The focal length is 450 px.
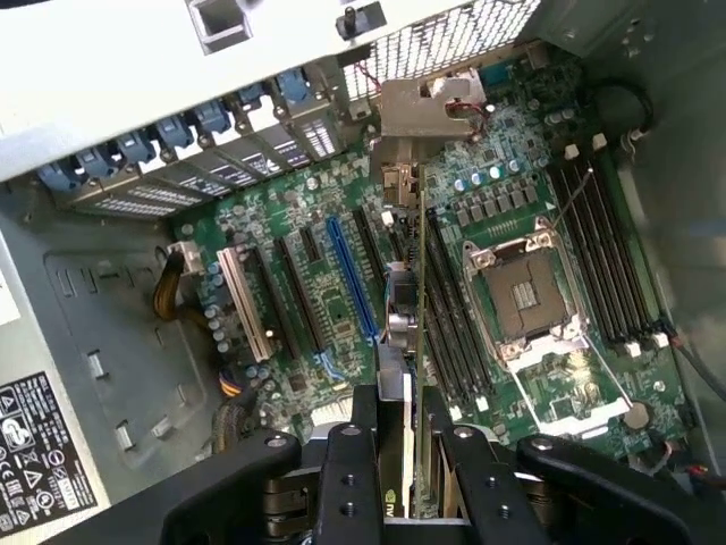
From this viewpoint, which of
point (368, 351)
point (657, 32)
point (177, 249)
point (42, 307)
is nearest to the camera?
point (42, 307)

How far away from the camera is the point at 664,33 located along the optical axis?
9.30 inches

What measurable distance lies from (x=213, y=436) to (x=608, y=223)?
0.305 m

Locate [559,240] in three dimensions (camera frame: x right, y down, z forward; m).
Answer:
(0.144, -0.027, 0.325)

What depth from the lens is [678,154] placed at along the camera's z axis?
260mm

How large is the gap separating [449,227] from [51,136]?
0.242 m

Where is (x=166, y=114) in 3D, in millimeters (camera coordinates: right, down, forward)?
(-79, -66, 179)

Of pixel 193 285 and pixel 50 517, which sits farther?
pixel 193 285

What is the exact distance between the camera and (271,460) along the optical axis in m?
0.096

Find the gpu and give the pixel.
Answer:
[406, 329]

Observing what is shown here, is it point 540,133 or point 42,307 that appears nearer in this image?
point 42,307

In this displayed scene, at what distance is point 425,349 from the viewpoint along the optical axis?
0.332 meters

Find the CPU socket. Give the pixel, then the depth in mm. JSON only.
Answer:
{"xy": [522, 295], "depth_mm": 327}

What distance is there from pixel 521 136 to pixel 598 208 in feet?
0.250

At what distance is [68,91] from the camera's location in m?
0.349

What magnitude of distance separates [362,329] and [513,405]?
0.416ft

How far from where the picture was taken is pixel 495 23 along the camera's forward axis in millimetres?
239

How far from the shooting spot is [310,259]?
12.84 inches

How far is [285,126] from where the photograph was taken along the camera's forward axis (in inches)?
8.95
